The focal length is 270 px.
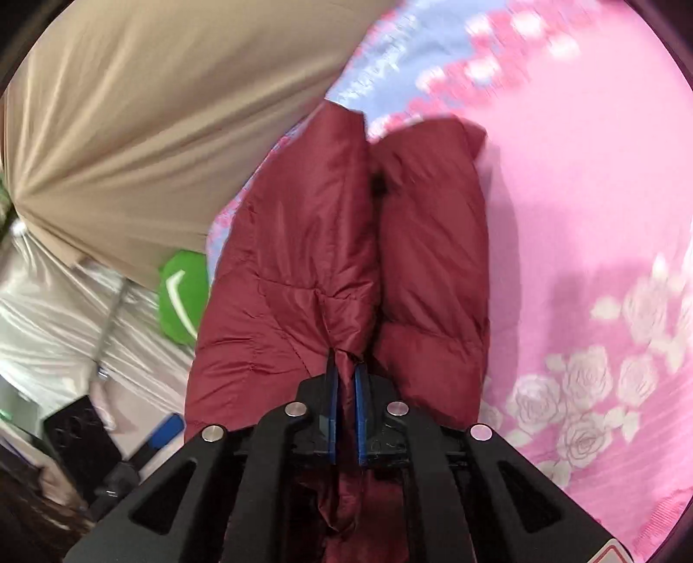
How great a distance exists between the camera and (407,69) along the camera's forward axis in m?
0.262

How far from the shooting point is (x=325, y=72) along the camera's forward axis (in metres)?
0.408

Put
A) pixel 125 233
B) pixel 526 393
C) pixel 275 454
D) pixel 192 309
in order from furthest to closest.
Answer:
1. pixel 192 309
2. pixel 125 233
3. pixel 526 393
4. pixel 275 454

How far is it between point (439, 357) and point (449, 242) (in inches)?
1.98

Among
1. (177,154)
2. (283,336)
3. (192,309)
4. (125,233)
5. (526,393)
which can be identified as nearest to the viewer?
(526,393)

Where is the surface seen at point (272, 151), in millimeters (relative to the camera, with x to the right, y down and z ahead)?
(-186, -346, 578)

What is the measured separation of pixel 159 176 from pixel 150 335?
25.47 inches

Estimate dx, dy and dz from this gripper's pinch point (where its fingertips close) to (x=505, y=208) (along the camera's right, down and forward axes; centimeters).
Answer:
(9.4, -8.7, 0.7)

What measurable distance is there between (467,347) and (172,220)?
881 mm

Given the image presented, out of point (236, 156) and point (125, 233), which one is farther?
point (125, 233)

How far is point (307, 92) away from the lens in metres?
0.450

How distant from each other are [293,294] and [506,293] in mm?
110

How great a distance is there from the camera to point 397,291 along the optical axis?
0.122 m

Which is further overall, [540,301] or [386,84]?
[386,84]

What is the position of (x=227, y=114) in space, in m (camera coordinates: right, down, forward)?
(-0.260, -0.382, 0.442)

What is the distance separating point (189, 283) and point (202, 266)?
0.078 metres

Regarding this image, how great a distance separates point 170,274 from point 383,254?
1.009 meters

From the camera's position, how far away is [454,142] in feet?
0.395

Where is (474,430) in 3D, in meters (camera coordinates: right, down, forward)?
(0.038, 0.042, 0.067)

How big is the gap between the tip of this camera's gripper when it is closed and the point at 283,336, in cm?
3.8

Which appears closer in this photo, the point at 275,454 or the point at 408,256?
the point at 275,454

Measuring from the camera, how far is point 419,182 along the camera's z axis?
0.428ft

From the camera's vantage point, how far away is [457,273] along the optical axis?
108 mm

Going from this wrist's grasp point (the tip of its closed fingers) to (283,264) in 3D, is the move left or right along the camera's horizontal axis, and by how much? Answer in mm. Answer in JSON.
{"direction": "left", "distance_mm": 35}

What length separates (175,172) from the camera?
0.532 m

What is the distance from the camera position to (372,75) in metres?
0.325

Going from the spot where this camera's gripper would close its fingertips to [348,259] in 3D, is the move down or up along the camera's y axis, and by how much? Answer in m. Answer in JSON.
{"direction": "up", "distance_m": 0.051}
